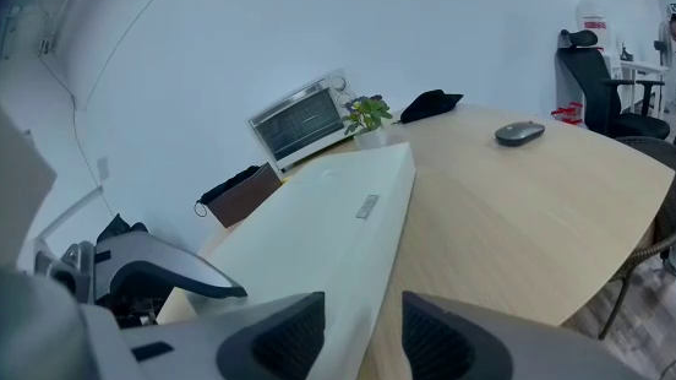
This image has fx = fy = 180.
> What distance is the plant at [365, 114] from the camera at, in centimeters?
39.6 centimeters, roughly.
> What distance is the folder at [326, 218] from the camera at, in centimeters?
17.2 centimeters, roughly.
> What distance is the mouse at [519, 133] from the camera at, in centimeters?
24.7 centimeters, roughly.
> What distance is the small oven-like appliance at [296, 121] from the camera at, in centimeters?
65.3 centimeters, roughly.
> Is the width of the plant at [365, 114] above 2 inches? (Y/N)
Y
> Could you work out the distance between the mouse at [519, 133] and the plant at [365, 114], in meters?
Approximately 0.313 meters.
